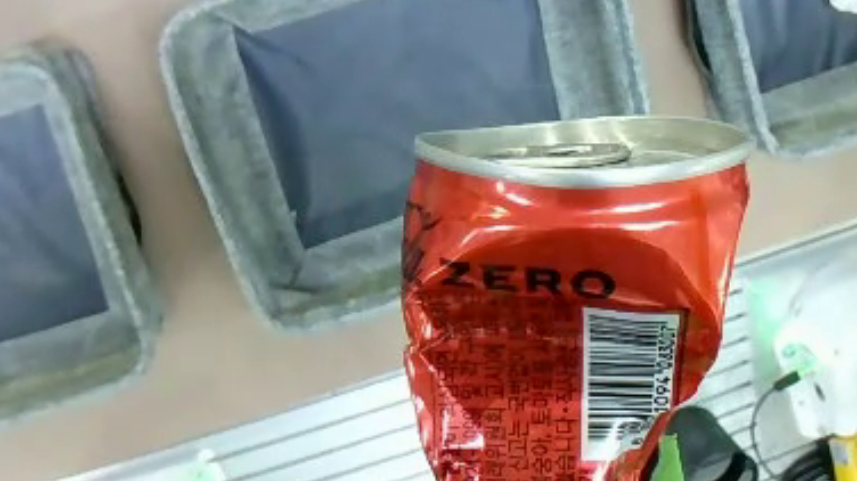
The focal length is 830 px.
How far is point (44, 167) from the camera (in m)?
0.510
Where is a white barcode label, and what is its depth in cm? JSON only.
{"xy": [630, 347], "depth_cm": 11.6}
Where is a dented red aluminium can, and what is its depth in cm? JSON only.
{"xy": [568, 245], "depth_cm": 11.1}
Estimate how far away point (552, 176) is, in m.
0.109
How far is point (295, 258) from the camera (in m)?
0.576
